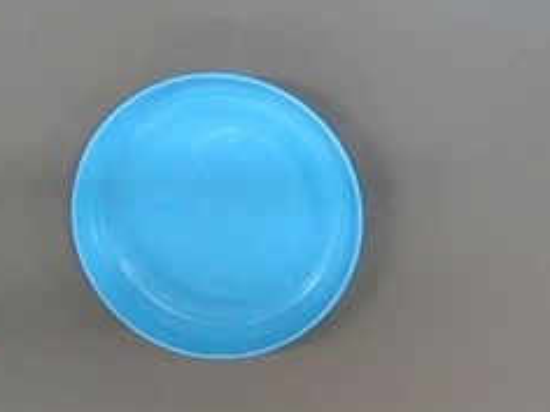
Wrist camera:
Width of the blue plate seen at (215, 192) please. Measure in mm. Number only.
197
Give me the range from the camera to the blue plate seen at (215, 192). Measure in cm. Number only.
62.8
